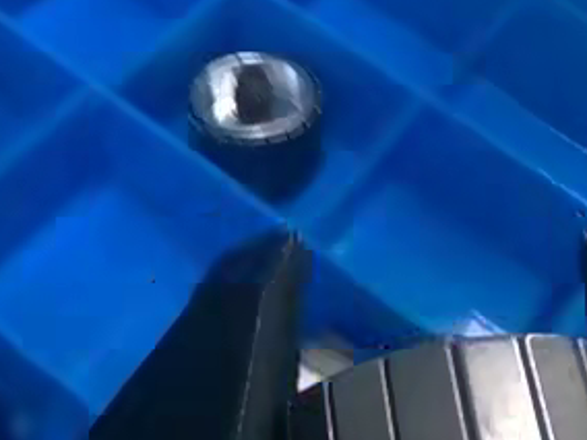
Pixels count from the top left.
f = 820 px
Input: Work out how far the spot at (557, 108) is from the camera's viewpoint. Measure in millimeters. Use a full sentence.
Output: Looking through the camera, the spot at (557, 108) is about 227mm away.
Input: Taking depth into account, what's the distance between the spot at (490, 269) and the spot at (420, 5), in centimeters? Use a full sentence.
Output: The real-world distance between the spot at (490, 269) and the spot at (420, 5) is approximately 8.4cm.
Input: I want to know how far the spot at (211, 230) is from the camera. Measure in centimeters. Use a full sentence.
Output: The estimated depth of the spot at (211, 230) from the camera is 18.8cm.
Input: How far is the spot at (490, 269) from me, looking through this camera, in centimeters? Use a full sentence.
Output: The spot at (490, 269) has a depth from the camera of 20.4cm.
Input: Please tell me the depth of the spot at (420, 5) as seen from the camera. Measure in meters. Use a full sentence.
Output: From the viewpoint of this photo, the spot at (420, 5) is 0.237m away.
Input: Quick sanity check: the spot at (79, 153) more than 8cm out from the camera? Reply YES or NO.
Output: YES.
